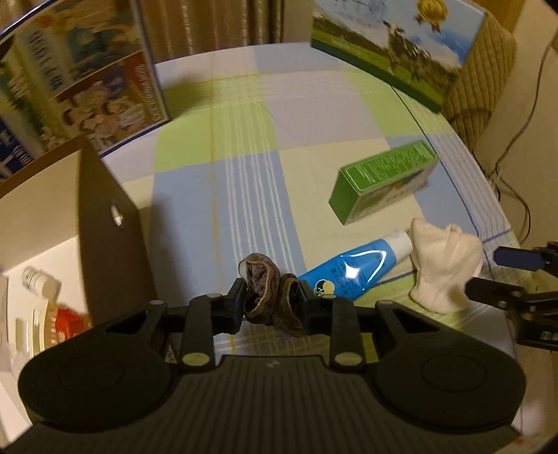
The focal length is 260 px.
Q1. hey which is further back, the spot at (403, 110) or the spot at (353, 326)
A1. the spot at (403, 110)

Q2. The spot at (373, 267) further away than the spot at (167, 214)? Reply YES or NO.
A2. NO

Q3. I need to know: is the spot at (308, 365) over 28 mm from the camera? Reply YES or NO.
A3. YES

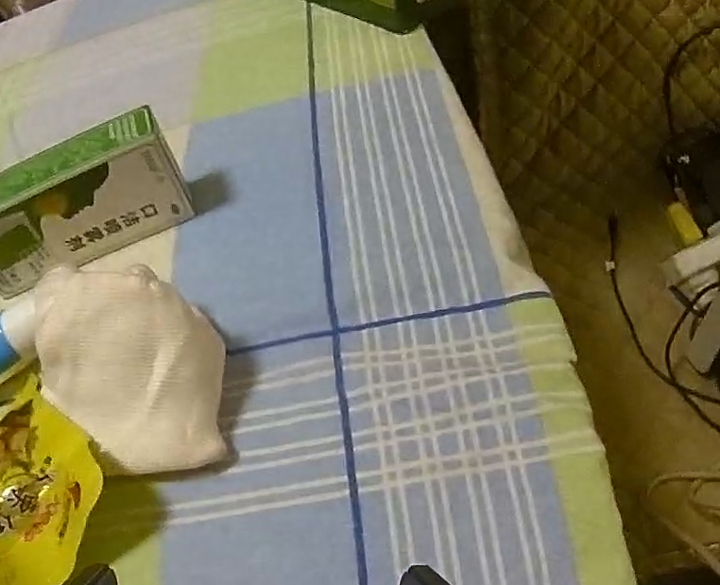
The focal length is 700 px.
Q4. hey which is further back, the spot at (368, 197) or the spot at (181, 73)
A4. the spot at (181, 73)

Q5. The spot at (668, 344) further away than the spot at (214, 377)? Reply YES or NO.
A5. YES

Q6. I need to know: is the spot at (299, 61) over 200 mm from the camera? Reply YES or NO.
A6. YES

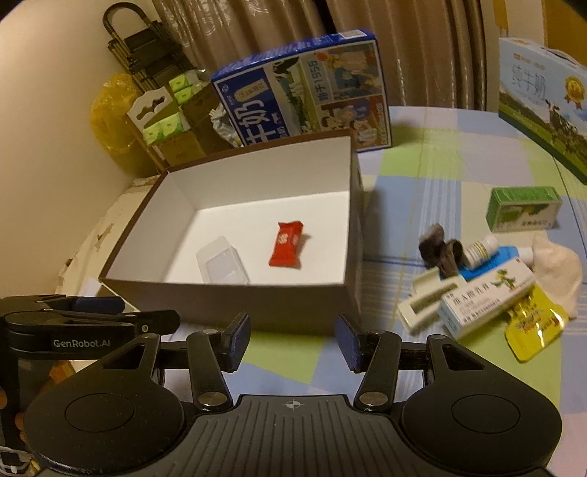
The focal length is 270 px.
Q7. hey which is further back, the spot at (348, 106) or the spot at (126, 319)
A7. the spot at (348, 106)

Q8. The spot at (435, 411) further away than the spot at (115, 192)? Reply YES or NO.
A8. NO

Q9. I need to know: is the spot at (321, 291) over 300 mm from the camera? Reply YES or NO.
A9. NO

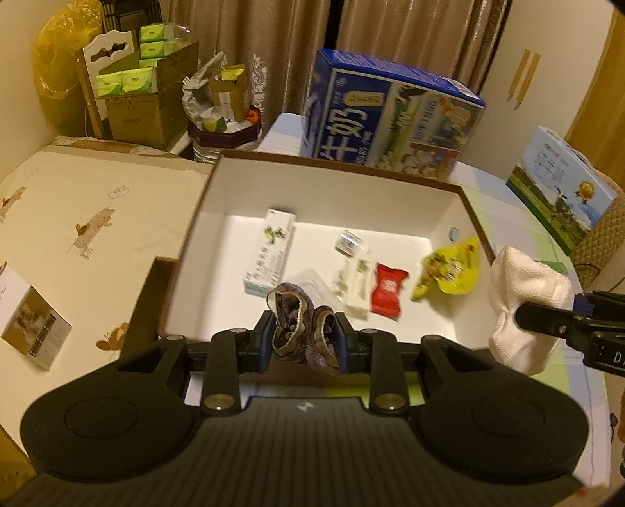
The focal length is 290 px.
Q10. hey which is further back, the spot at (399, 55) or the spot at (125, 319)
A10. the spot at (399, 55)

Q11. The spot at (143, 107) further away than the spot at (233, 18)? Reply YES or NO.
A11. NO

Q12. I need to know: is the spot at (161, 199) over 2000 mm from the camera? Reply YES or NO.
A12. NO

